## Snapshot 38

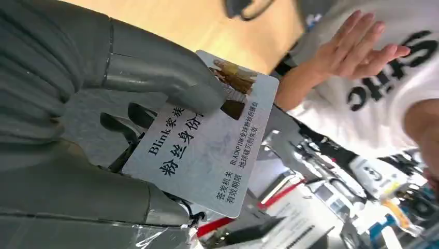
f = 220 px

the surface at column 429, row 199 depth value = 150 centimetres
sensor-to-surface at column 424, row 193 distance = 152 centimetres
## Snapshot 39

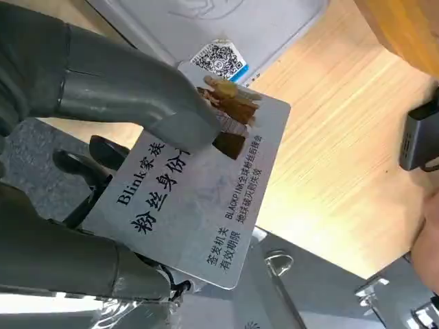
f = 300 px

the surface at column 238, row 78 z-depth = 12 centimetres
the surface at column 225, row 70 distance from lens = 12 centimetres
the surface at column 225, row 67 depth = 12 centimetres
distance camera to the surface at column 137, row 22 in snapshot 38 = 29 centimetres
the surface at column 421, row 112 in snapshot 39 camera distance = 25 centimetres
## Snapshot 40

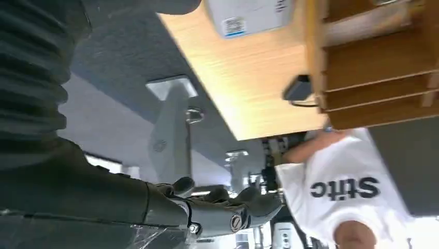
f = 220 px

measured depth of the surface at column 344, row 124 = 26 centimetres
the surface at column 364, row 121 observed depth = 26 centimetres
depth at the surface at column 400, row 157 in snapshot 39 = 30 centimetres
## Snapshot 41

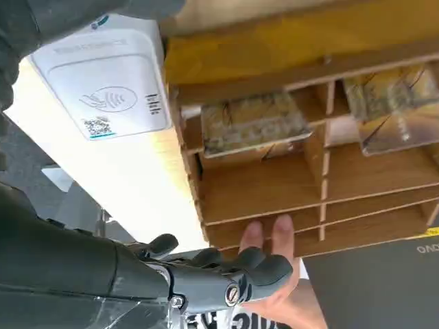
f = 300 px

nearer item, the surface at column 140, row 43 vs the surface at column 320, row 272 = the surface at column 140, row 43
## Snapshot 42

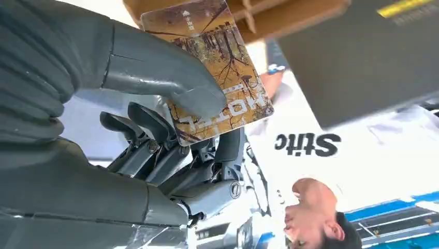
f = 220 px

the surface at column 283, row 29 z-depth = 26 centimetres
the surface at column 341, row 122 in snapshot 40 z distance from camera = 27 centimetres
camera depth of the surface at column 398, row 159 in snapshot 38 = 155 centimetres
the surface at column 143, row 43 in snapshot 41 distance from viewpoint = 16 centimetres
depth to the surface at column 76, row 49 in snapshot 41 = 16 centimetres
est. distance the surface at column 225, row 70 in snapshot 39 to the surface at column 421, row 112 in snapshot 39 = 22 centimetres
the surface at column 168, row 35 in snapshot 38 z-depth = 33 centimetres
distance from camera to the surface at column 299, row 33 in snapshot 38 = 57 centimetres
